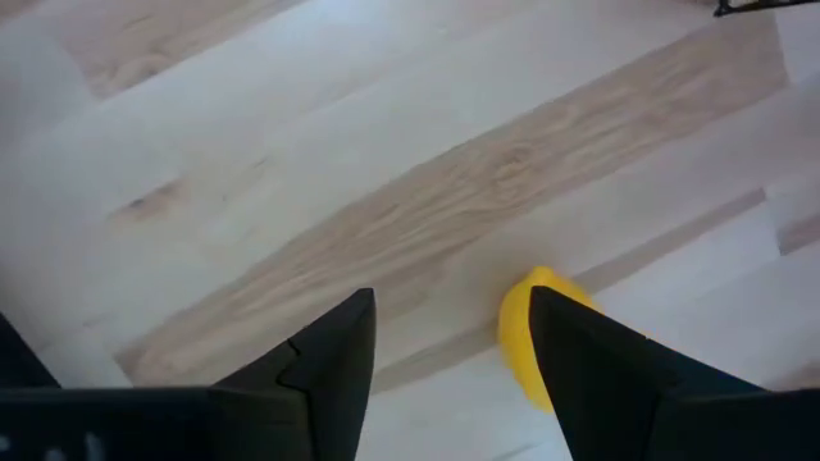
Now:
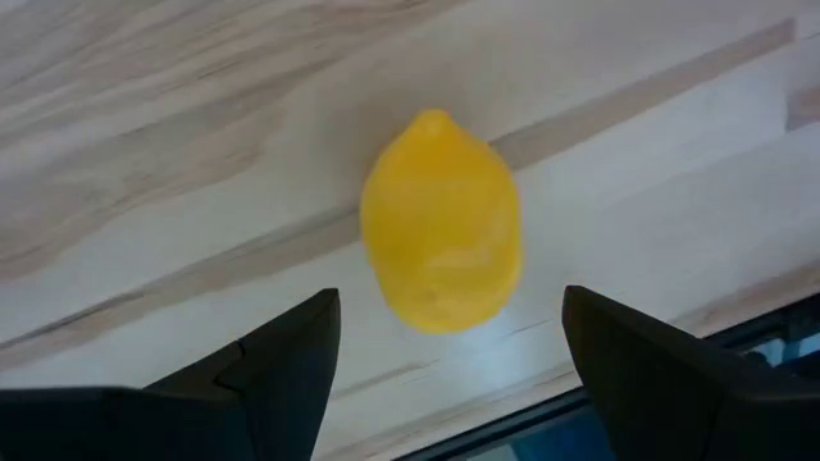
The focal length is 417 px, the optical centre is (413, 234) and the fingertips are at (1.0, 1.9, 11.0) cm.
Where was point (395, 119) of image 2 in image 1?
[513, 268]
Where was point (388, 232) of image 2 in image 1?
[518, 342]
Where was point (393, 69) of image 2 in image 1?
[511, 240]
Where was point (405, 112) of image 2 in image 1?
[519, 263]
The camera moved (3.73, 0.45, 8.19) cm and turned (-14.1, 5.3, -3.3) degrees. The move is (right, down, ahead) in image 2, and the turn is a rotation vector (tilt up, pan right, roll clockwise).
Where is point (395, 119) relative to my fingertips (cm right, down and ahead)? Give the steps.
Match in image 1: (513, 268)
Lens distortion: small
Without the rotation = (513, 268) rotated by (14.1, -5.3, 3.3) degrees = (474, 170)
Disparity in x = 474 - 395 = 79 px
Pixels from centre = 474 - 413 = 61 px
Depth = (focal length * move right - pixels from centre * move ahead) / disparity = (417 * 3.73 - 61 * 8.19) / 79 = (1555.41 - 499.59) / 79 = 1055.82 / 79 = 13.4 cm
Right of the camera = (x - centre x) * depth / focal length = (395 - 413) * 13.4 / 417 = -0.6 cm
Down from the camera = (y - centre y) * depth / focal length = (119 - 234) * 13.4 / 417 = -3.7 cm
Offset = (right, down, depth) - fingertips = (-0.6, -3.7, 13.4) - (1.0, 1.9, 11.0) = (-1.6, -5.6, 2.4) cm
Would closing now pinch that exact spot? no
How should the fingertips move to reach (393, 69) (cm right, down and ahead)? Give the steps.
Match in image 1: (511, 240)
Lens distortion: small
Without the rotation = (511, 240) rotated by (14.1, -5.3, 3.3) degrees = (475, 141)
Disparity in x = 475 - 393 = 82 px
Pixels from centre = 475 - 413 = 62 px
Depth = (focal length * move right - pixels from centre * move ahead) / disparity = (417 * 3.73 - 62 * 8.19) / 82 = (1555.41 - 507.78) / 82 = 1047.63 / 82 = 12.8 cm
Right of the camera = (x - centre x) * depth / focal length = (393 - 413) * 12.8 / 417 = -0.6 cm
Down from the camera = (y - centre y) * depth / focal length = (69 - 234) * 12.8 / 417 = -5.1 cm
Offset = (right, down, depth) - fingertips = (-0.6, -5.1, 12.8) - (1.0, 1.9, 11.0) = (-1.6, -7.0, 1.8) cm
Would closing now pinch that exact spot? no
